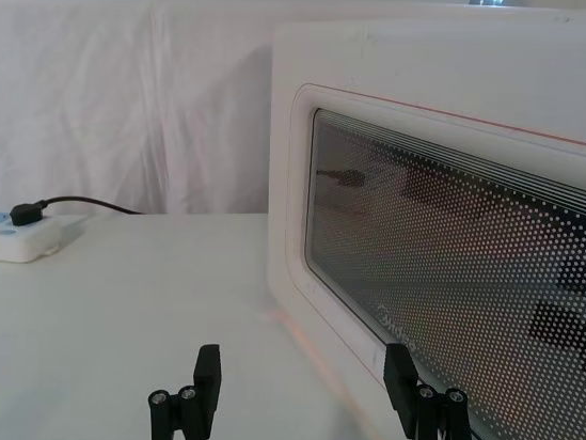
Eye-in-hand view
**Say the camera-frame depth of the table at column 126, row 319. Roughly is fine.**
15 inches

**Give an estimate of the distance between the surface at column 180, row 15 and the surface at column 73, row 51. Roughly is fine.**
6 inches

